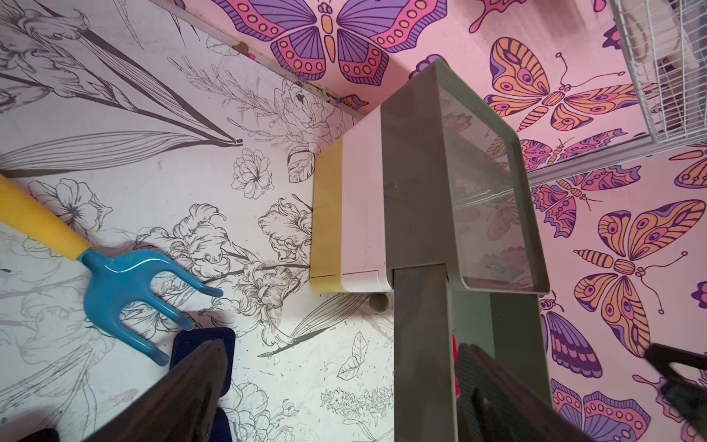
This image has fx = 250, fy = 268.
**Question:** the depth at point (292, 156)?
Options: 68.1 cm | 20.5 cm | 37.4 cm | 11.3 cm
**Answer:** 37.4 cm

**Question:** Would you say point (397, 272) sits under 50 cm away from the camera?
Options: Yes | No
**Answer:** Yes

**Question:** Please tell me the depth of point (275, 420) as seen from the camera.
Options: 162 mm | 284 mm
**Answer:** 284 mm

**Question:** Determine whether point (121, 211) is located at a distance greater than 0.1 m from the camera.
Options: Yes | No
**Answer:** Yes

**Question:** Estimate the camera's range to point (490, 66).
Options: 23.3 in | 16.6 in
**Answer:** 16.6 in

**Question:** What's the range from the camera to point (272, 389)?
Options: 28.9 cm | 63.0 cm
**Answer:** 28.9 cm

